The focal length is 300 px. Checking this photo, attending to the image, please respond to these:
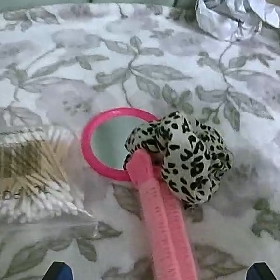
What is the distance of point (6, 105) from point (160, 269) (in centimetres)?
20.2

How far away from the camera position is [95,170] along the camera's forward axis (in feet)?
0.72

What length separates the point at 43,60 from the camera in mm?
305

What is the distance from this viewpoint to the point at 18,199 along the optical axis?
17.9 cm

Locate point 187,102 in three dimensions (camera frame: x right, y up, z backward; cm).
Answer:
(4.4, 3.6, -27.7)

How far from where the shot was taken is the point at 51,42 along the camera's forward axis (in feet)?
1.08

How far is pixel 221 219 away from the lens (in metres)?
0.20

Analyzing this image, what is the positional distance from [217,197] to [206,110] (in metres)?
0.09

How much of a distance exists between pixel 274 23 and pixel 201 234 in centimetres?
27.3

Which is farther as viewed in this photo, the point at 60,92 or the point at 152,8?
the point at 152,8

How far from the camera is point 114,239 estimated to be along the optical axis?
18.8cm

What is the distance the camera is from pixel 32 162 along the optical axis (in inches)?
7.59

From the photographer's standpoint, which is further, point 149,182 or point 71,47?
point 71,47

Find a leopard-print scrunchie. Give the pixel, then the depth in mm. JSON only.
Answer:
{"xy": [182, 158], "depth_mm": 170}

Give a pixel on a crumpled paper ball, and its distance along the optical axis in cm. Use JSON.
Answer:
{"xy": [233, 11], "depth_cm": 30.8}

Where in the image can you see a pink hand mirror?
[154, 215]

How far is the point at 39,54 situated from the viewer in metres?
0.31

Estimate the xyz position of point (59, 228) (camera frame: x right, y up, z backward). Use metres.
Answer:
(-0.055, -0.058, -0.190)

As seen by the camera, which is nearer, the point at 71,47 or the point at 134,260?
the point at 134,260

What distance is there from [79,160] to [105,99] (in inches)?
2.79
